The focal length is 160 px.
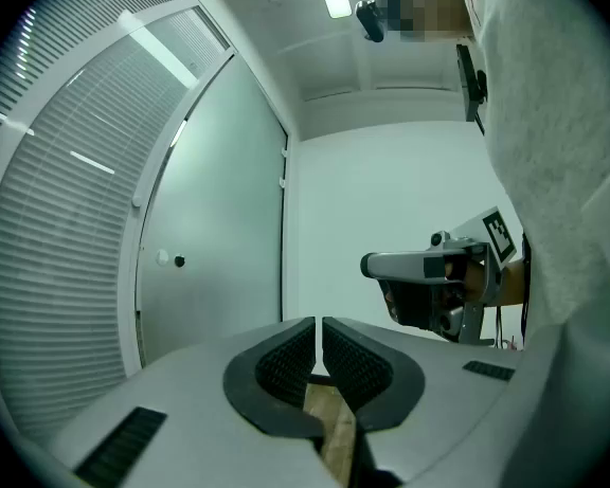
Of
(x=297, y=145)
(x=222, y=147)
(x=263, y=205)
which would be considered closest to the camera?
(x=222, y=147)

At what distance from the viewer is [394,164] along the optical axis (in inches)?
47.14

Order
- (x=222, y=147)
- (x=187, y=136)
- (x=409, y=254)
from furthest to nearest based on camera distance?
(x=222, y=147), (x=187, y=136), (x=409, y=254)

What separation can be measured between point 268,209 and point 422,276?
3.351 ft

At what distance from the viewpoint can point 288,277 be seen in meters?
1.149

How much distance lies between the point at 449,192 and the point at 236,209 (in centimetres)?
156.3

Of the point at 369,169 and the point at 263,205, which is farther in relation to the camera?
the point at 369,169

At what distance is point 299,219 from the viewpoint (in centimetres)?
143.7

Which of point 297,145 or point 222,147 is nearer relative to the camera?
point 222,147

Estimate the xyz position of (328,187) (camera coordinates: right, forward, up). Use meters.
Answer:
(0.212, 1.390, 0.511)

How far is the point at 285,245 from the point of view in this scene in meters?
1.169

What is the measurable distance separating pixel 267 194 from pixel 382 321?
123.1 cm

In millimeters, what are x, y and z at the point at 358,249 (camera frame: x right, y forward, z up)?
(417, 1204, -42)

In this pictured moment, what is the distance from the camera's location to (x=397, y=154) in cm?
120.0

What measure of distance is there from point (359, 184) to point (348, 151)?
394 mm

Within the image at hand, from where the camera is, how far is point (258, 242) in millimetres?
925

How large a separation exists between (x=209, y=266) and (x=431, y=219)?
1.457m

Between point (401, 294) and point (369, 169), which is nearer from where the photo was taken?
point (401, 294)

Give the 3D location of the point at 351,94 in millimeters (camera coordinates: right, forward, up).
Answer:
(637, 1766, 2205)

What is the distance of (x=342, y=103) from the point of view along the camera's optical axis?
1.782 metres

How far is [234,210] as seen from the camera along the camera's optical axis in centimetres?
75.4

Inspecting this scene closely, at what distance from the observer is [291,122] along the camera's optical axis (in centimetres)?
149.9

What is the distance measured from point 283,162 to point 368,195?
78.7 cm
